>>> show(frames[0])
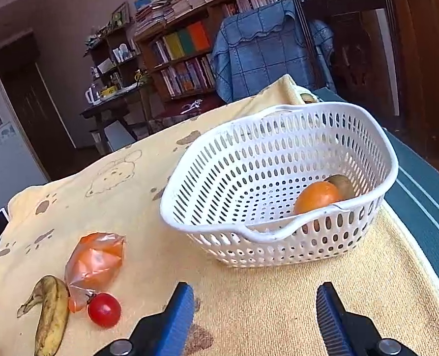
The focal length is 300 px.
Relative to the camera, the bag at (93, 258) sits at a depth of 0.250 m.
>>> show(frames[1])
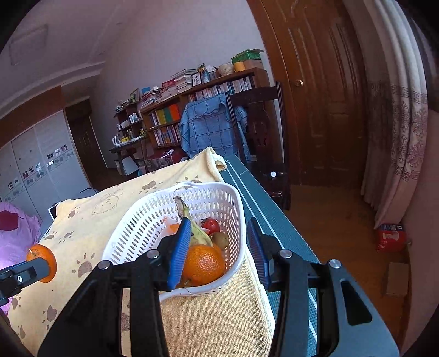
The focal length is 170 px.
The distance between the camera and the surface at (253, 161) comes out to 1.249 m.
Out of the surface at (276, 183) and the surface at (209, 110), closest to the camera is the surface at (276, 183).
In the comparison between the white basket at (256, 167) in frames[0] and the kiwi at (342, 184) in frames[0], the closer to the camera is the kiwi.
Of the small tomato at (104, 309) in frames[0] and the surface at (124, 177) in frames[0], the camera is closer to the small tomato at (104, 309) in frames[0].
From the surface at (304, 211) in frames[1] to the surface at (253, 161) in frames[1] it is 0.554 m.
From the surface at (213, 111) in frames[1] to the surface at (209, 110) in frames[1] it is 0.037 m.
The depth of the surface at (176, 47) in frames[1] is 1.438 m.
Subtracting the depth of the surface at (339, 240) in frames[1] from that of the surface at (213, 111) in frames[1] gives 0.384 m.
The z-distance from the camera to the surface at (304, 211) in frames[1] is 1.158 m.
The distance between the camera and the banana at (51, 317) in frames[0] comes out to 0.229 m.
